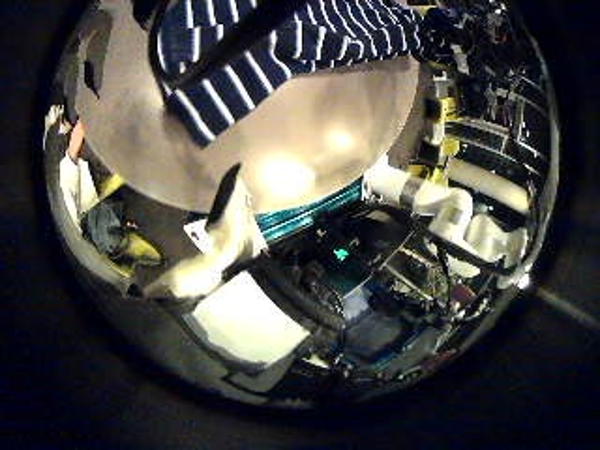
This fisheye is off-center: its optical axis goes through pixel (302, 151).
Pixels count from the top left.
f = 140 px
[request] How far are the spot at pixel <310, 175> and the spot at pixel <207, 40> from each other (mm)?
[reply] Looks like 234 millimeters.
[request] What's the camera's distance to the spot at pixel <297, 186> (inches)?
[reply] It's 9.0 inches away.
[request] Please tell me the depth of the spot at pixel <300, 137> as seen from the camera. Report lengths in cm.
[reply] Close to 20.7 centimeters.
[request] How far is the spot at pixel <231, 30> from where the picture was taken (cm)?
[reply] The camera is 11.4 centimeters from the spot at pixel <231, 30>.
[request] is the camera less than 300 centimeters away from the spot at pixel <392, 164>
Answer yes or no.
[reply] Yes
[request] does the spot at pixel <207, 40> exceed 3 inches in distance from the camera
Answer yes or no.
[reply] Yes
